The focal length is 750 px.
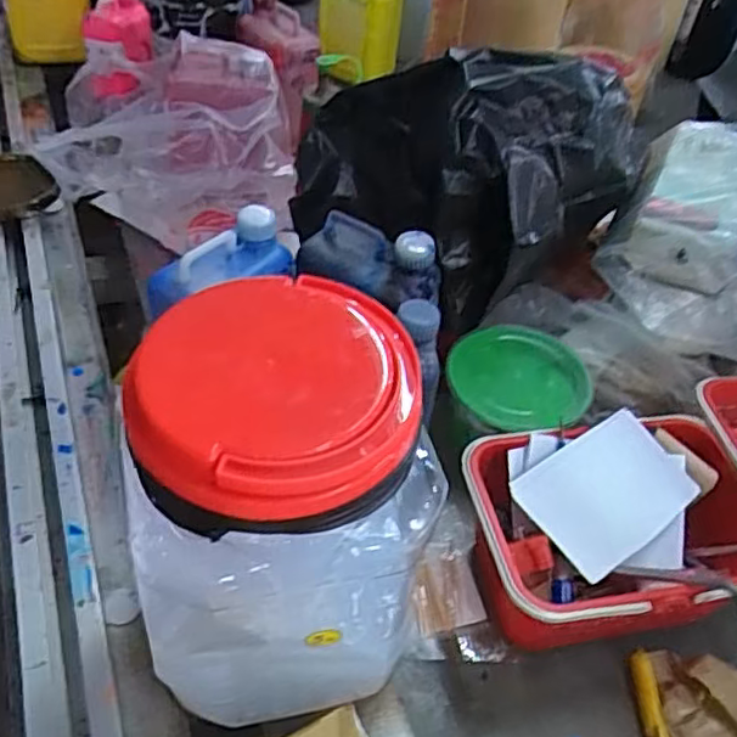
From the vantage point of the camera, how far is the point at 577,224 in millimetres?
648

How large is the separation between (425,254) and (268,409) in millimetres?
251

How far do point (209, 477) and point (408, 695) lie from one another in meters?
0.254

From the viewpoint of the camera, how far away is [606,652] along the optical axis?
512 mm

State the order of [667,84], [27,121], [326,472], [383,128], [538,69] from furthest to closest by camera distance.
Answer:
[667,84] > [27,121] > [383,128] > [538,69] > [326,472]

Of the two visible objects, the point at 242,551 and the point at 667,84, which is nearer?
the point at 242,551

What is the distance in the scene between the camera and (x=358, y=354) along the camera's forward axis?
1.154 feet

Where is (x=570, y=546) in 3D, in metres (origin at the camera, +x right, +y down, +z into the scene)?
(0.131, 0.116, 0.486)

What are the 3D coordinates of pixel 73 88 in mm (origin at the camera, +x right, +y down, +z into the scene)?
(-359, -341, 910)

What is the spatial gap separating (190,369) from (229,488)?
2.53 inches

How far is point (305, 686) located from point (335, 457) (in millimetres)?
203

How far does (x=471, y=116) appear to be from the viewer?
1.731 feet

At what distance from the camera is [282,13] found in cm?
85.4

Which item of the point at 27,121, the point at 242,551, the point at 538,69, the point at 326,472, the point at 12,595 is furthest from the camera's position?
the point at 27,121

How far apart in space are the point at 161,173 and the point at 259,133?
0.352 ft

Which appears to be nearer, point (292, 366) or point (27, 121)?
point (292, 366)

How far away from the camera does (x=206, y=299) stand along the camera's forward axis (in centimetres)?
37.3

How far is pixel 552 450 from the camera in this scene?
51.7 cm

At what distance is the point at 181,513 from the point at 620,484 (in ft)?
1.014

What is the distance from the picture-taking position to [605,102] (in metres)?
0.580

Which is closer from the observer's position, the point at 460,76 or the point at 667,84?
the point at 460,76

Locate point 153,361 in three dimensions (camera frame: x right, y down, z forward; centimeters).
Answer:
(-9.8, -0.3, 34.1)

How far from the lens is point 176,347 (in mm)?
348
